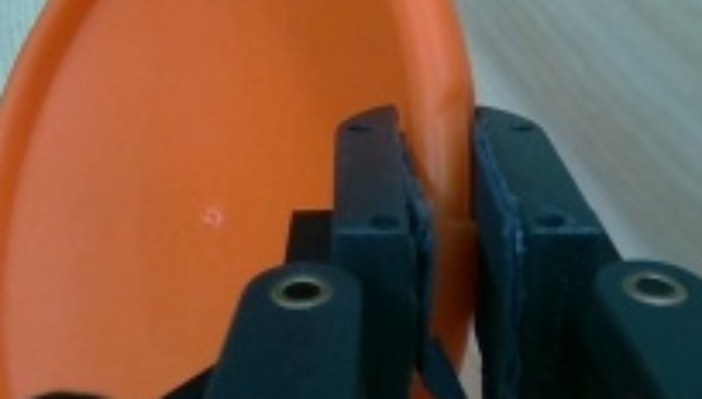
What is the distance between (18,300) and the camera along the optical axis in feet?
0.61

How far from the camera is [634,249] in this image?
0.529 feet

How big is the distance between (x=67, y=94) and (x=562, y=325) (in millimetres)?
157

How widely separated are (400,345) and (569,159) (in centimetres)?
10.6

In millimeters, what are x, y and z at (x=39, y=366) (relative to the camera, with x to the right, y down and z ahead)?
(-71, 38, 177)

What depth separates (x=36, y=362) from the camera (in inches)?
6.98

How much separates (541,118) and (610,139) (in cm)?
1.7

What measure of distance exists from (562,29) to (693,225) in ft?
0.20

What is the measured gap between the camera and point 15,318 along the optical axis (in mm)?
184

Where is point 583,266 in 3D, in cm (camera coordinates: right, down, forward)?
(2.4, 0.7, 7.7)

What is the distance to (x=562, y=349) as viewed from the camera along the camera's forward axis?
0.261 ft

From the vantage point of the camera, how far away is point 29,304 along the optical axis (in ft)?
0.60

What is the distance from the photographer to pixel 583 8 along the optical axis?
0.630 ft

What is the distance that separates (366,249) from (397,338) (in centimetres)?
1.0

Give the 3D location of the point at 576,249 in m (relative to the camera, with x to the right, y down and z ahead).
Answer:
(0.023, 0.005, 0.076)

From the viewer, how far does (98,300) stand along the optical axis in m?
0.18

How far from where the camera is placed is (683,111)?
172 millimetres
